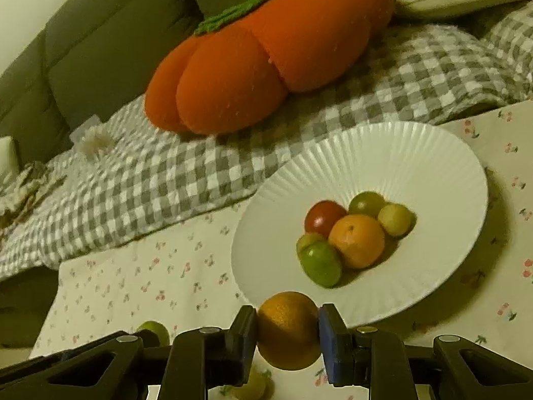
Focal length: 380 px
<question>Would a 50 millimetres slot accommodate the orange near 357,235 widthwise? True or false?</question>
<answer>true</answer>
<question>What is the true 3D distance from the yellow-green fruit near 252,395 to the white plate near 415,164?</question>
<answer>around 227 millimetres</answer>
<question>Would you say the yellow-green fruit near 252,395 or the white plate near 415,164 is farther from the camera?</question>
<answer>the white plate</answer>
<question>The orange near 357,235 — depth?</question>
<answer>around 271 millimetres</answer>
